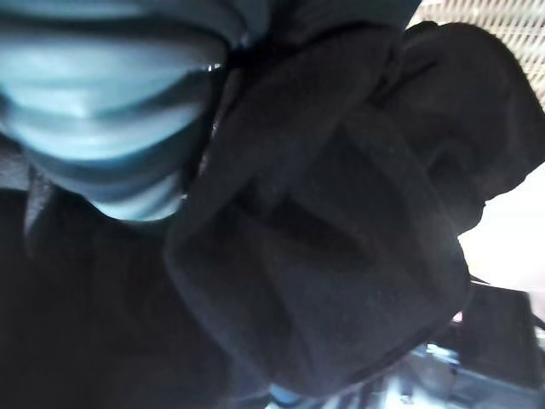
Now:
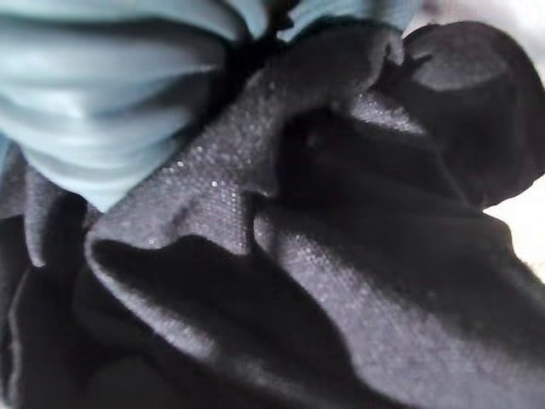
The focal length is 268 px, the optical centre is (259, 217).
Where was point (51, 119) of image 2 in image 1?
moved
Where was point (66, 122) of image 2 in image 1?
moved
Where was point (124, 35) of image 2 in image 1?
on the gripper
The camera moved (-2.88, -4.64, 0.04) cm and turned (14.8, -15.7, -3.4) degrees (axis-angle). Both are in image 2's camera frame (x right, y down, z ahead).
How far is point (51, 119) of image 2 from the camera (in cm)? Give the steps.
Same point in image 1: it moved, so can't triangulate
Estimated depth ≈ 5.0 cm
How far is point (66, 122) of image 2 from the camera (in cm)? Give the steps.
Same point in image 1: it moved, so can't triangulate
Estimated depth ≈ 5.0 cm
